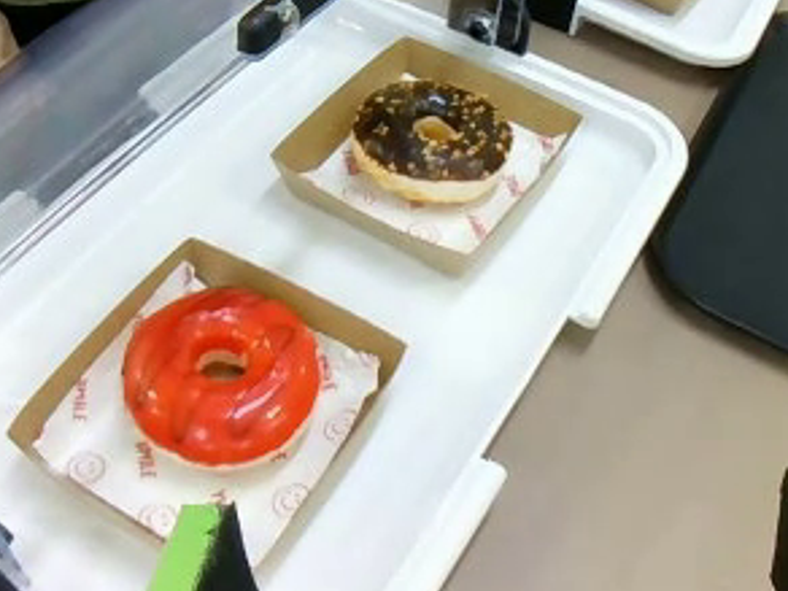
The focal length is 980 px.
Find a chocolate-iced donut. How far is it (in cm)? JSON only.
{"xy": [433, 141], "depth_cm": 56.1}
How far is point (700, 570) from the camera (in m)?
0.425
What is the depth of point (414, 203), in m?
0.544
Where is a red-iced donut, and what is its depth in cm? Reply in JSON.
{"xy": [225, 376], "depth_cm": 43.8}
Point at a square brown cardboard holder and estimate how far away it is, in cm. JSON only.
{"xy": [308, 147], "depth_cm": 56.0}
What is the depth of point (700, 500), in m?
0.452
